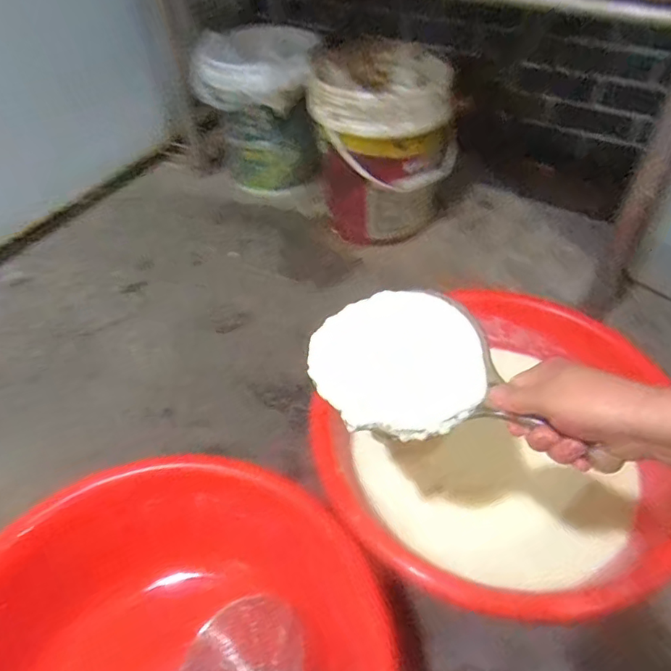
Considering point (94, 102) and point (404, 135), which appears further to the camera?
point (94, 102)

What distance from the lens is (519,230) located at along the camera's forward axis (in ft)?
4.183

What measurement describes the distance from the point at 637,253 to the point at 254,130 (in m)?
0.942

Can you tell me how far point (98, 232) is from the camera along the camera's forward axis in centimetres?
144.1

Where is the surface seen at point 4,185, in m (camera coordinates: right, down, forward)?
(-0.866, -0.392, 1.404)

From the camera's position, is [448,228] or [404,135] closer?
[404,135]

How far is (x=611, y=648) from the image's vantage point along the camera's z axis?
0.683 m

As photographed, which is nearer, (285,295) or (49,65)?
(285,295)

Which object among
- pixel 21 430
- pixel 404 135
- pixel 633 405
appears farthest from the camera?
pixel 404 135

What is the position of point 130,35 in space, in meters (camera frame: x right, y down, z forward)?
(-0.562, -0.824, 1.472)

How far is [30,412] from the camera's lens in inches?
39.83

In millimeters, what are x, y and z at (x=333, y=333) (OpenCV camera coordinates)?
(-2, -2, 537)

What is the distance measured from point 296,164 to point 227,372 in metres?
0.677

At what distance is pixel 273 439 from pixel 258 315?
39.1 centimetres

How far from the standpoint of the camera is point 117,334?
1.132 meters

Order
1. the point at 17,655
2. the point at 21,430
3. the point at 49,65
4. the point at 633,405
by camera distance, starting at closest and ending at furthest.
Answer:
the point at 633,405, the point at 17,655, the point at 21,430, the point at 49,65

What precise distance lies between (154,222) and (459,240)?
31.81 inches

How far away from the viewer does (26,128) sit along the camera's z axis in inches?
55.98

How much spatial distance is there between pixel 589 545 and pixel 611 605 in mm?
136

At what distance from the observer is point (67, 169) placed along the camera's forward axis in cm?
149.9

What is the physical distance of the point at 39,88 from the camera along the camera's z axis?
1.417m

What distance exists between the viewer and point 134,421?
1.004 m

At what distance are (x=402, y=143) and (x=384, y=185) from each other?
0.342 feet
